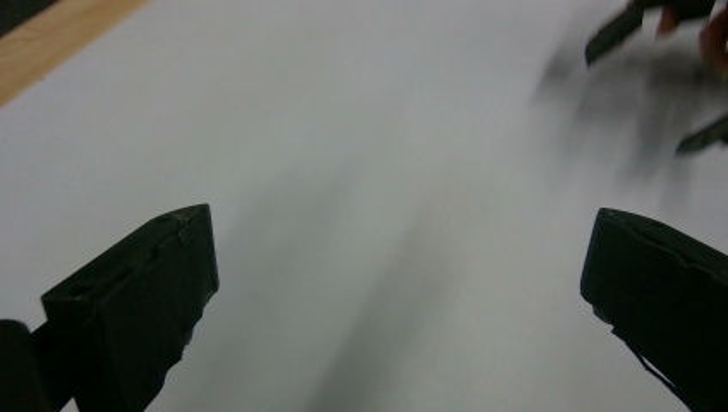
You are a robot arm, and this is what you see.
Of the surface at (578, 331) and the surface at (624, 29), the surface at (624, 29) is higher.
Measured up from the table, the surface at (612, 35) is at 1.9 inches.
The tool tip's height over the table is 4.2 inches.
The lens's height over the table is 8.2 inches.
